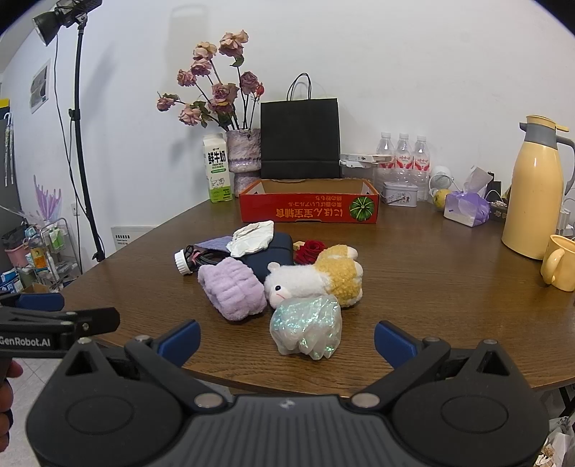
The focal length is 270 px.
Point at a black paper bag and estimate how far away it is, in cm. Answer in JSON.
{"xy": [300, 132], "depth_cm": 75.6}
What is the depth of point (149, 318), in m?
0.309
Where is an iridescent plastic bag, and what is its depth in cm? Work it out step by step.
Location: (306, 326)
Endpoints: (270, 332), (341, 325)
Size in pixels = √((341 - 270)² + (332 - 325)²) = 71 px
Actual size ≈ 6.4 cm
Distance from the camera = focal length · actual size / size in pixels = 270 · 6.4 / 71 = 24.3 cm
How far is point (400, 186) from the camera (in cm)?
73.0
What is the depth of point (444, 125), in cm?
71.3
